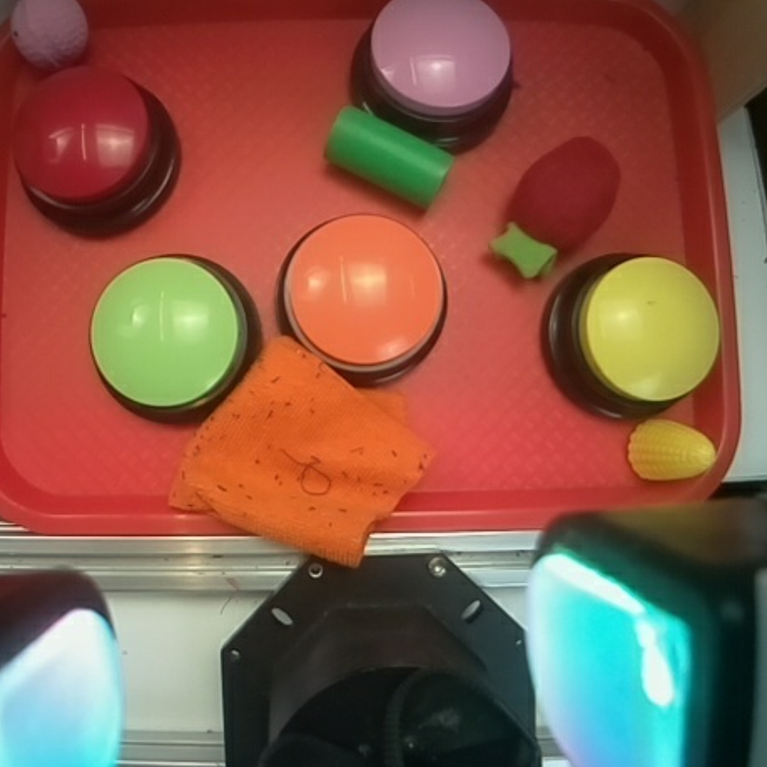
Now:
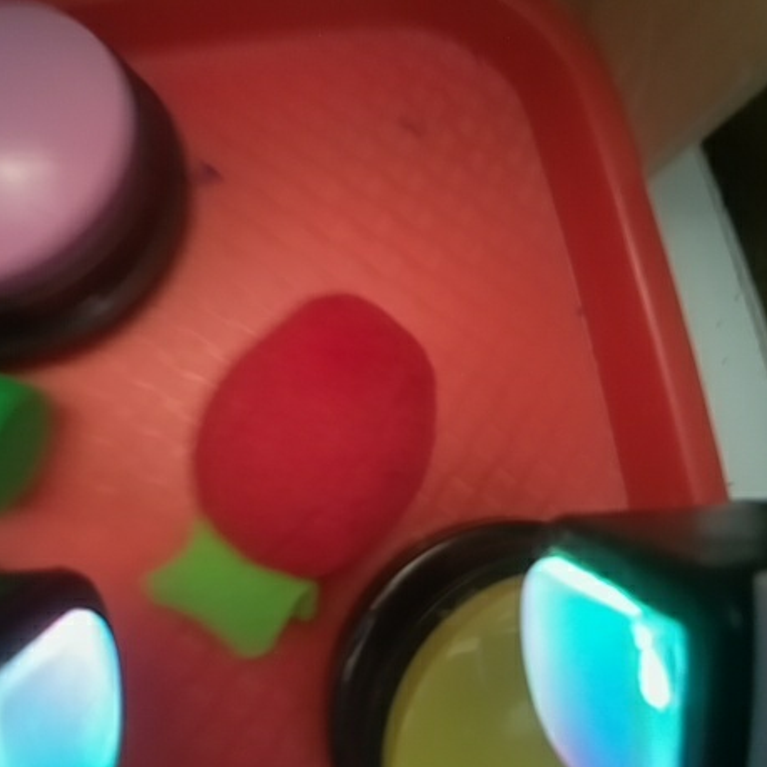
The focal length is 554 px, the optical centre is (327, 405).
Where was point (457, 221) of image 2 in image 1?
[625, 127]
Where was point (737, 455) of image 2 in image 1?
[741, 260]
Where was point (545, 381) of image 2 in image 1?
[655, 206]
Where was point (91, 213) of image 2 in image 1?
[493, 90]
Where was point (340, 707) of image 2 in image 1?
[553, 313]
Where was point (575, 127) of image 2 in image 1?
[687, 92]
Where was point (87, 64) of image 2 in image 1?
[498, 29]
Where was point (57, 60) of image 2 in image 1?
[486, 26]
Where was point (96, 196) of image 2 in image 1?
[496, 84]
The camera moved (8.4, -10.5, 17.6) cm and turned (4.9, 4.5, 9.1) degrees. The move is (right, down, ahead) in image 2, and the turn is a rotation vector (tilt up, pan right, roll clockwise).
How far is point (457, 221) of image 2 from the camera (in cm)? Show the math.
Same point in image 1: (625, 127)
Lens distortion: too large to triangulate
Depth by eye ≈ 14.6 cm
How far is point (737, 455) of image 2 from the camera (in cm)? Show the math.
Same point in image 1: (741, 260)
Lens distortion: too large to triangulate
Depth by eye ≈ 14.6 cm
